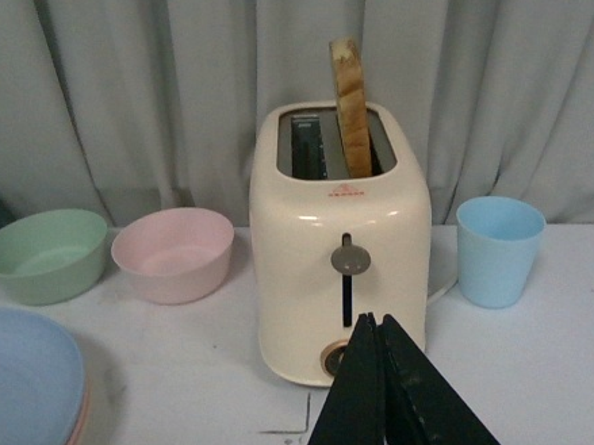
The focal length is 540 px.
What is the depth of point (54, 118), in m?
0.537
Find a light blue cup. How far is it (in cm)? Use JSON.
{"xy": [491, 275], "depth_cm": 46.8}
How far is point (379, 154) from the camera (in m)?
0.400
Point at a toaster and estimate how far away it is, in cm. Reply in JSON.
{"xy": [341, 244], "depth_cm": 34.0}
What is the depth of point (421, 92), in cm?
49.9
